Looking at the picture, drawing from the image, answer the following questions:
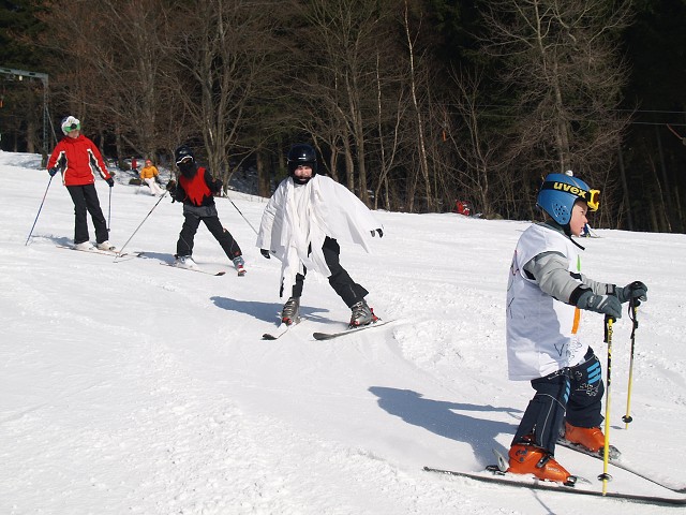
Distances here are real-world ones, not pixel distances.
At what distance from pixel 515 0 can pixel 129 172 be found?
835 inches

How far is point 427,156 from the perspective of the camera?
3584cm

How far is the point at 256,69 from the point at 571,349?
3190cm

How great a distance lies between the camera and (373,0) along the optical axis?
32.3 metres

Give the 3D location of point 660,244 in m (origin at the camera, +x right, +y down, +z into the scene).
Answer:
(6.22, -0.26, 14.66)

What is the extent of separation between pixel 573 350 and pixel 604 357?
110 inches

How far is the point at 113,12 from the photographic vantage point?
3409cm

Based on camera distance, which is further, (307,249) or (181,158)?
(181,158)

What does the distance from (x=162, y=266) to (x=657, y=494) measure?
7.88m

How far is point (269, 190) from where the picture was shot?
42.7 m

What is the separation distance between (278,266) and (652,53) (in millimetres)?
24384

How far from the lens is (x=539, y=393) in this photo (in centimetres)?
401

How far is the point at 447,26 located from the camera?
35.1 m

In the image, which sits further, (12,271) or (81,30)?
(81,30)

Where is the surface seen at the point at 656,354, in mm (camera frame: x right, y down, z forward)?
(2791, 863, 6664)

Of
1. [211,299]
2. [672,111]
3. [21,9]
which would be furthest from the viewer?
[21,9]

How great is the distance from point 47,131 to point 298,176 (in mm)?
40581

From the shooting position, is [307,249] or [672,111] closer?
[307,249]

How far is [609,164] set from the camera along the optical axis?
31594mm

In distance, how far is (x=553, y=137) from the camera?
2688 centimetres

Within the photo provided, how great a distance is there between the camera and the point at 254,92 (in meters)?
34.4

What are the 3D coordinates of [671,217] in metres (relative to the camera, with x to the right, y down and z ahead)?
(15.32, -1.87, 34.91)

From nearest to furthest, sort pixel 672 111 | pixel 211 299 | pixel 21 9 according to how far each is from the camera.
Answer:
pixel 211 299
pixel 672 111
pixel 21 9
